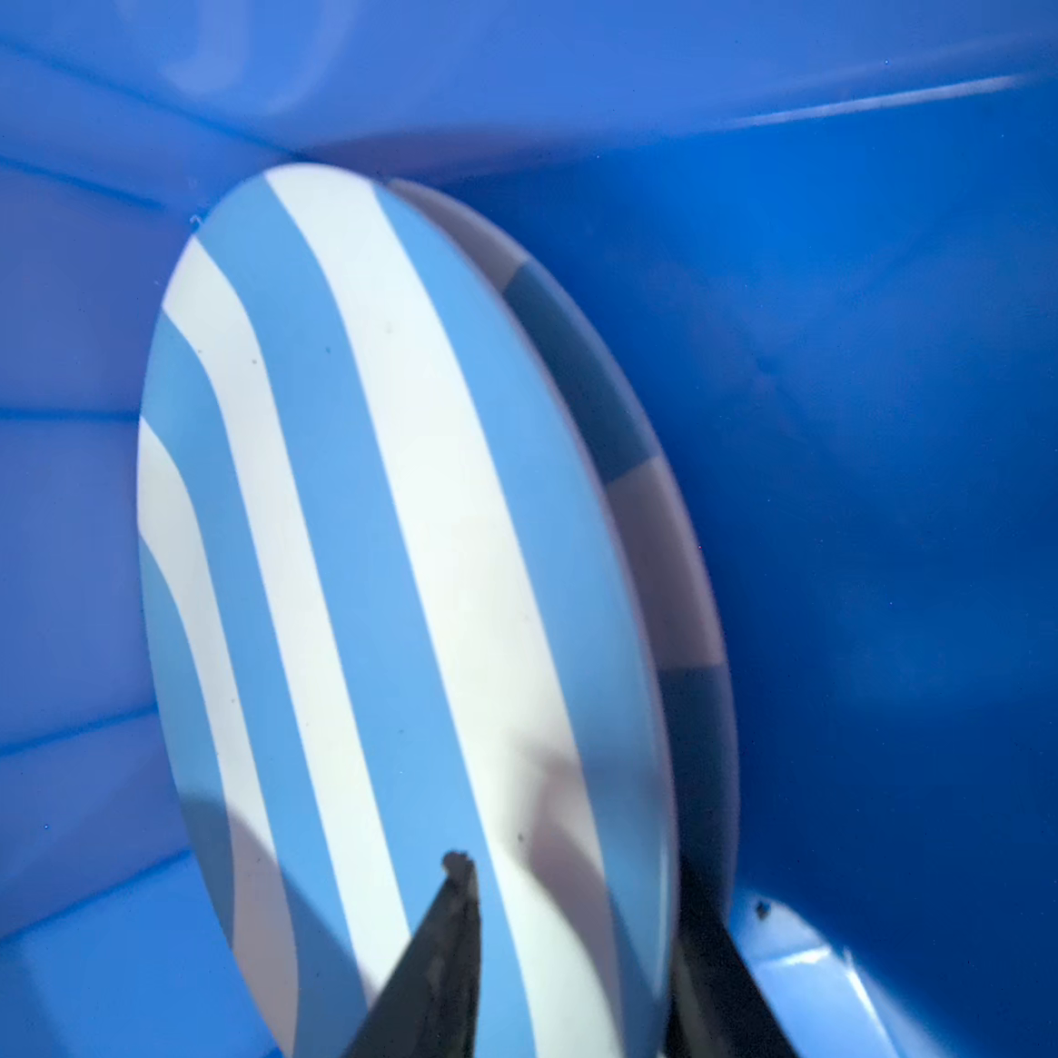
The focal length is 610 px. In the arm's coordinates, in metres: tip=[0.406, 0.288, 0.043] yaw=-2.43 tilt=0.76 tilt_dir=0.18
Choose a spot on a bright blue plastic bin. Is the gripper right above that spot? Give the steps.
Bright blue plastic bin: pixel (1043, 334)
Spot straight below the gripper: (563, 890)
Offset right in the picture: about 0.053 m
Offset up in the picture: about 0.074 m
Picture right, in the arm's axes = (cos(yaw), sin(yaw)) = (cos(-2.43), sin(-2.43)) = (-0.757, -0.653)
Picture up, in the arm's axes = (-sin(yaw), cos(yaw)) = (0.653, -0.757)
Move = offset right * picture right + offset up * picture up = 0.053 * (-0.757, -0.653) + 0.074 * (0.653, -0.757) = (0.008, -0.091) m
New position = tip + move = (0.406, 0.288) + (0.008, -0.091) = (0.414, 0.197) m
Length of the move = sqrt(0.008^2 + (-0.091)^2) = 0.091 m
Lined up (within 0.02 m)? 0.091 >= 0.02, so no
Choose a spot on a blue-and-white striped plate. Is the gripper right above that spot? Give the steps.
Blue-and-white striped plate: pixel (407, 687)
Spot straight below the gripper: (563, 890)
Offset right in the picture: about -0.037 m
Offset up in the picture: about 0.023 m
Picture right, in the arm's axes = (cos(yaw), sin(yaw)) = (cos(-2.43), sin(-2.43)) = (-0.757, -0.653)
Picture up, in the arm's axes = (-sin(yaw), cos(yaw)) = (0.653, -0.757)
Move = offset right * picture right + offset up * picture up = -0.037 * (-0.757, -0.653) + 0.023 * (0.653, -0.757) = (0.043, 0.007) m
New position = tip + move = (0.406, 0.288) + (0.043, 0.007) = (0.449, 0.295) m
Length of the move = sqrt(0.043^2 + 0.007^2) = 0.044 m
Lined up (within 0.02 m)? 0.044 >= 0.02, so no
